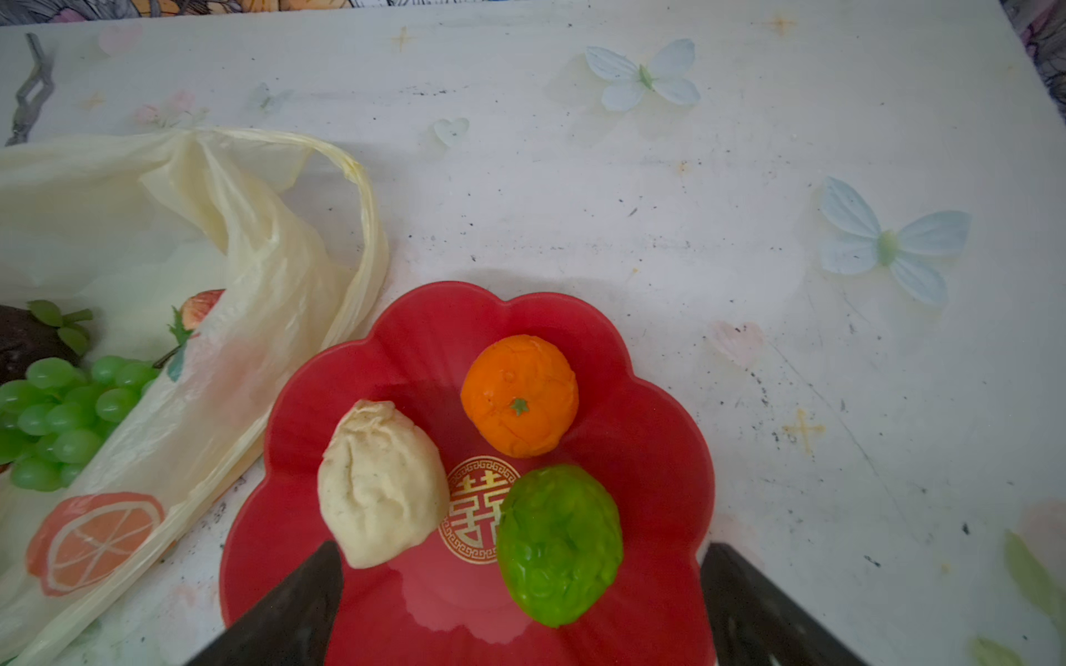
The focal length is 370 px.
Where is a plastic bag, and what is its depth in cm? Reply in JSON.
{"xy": [105, 202], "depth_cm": 23.0}
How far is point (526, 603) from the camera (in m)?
0.172
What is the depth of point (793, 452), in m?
0.240
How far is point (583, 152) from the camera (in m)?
0.327
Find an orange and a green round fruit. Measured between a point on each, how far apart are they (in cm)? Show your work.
Orange: pixel (519, 387), depth ≈ 20.2 cm
Green round fruit: pixel (560, 528), depth ≈ 17.1 cm
Offset in the image plane ≈ 6.1 cm
Depth offset = 20.2 − 17.1 = 3.1 cm
Total distance = √(offset in the image plane² + depth offset²) = √(6.1² + 3.1²) = 6.8 cm
